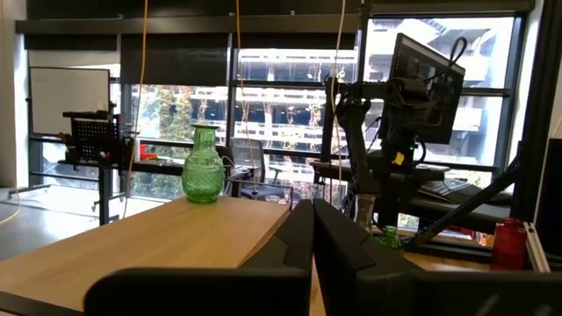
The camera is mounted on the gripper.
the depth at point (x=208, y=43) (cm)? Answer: about 326 centimetres
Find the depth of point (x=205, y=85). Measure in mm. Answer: about 3304 millimetres
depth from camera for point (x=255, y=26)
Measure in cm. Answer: about 315 centimetres
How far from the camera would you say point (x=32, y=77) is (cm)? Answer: about 342 centimetres
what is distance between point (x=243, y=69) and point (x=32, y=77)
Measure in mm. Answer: about 2611 millimetres
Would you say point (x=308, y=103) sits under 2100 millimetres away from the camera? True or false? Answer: false
